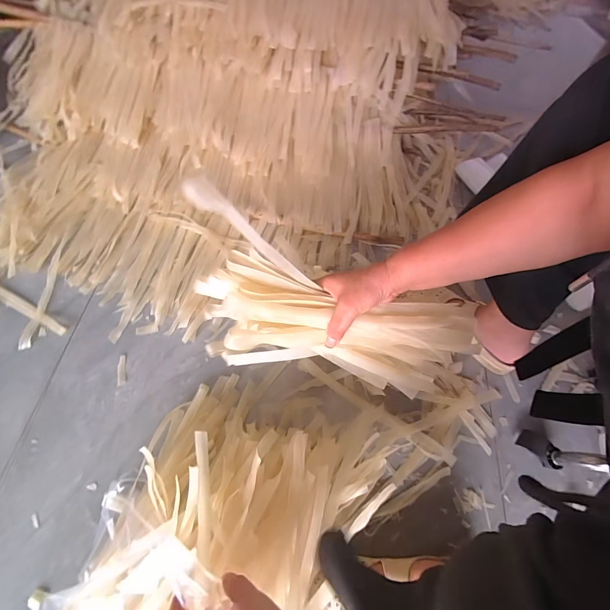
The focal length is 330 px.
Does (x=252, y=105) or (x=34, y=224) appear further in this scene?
(x=252, y=105)

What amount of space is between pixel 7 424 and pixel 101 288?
0.279 metres

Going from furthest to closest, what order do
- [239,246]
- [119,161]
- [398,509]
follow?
[119,161], [239,246], [398,509]

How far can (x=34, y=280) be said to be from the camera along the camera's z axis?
0.684 metres

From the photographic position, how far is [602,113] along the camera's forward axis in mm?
410

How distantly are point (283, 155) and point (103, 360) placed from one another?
1.997 ft

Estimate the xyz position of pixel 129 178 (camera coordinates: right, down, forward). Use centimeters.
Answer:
(-43.1, -31.1, 80.9)

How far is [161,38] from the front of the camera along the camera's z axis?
79.6 centimetres

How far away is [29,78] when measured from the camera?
812 mm

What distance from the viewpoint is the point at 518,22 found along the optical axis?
139.7 cm

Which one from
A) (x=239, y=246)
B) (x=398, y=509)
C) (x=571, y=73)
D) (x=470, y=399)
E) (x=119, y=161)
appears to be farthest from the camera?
(x=571, y=73)

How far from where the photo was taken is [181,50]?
81.7 centimetres

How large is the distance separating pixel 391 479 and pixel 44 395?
0.616 meters

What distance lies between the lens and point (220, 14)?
766mm

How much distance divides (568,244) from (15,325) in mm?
883

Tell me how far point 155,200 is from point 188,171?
11.0 centimetres

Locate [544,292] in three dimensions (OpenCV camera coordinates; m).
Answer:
(0.375, -0.019, 0.517)

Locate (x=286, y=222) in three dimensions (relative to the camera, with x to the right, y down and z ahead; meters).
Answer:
(-0.042, -0.190, 0.757)

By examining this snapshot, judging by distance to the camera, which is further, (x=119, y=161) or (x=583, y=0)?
(x=583, y=0)

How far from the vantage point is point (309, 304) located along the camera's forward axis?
0.402 m

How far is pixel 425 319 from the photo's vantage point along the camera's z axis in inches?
16.15

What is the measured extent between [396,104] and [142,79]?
0.625 meters

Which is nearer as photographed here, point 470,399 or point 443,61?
point 470,399
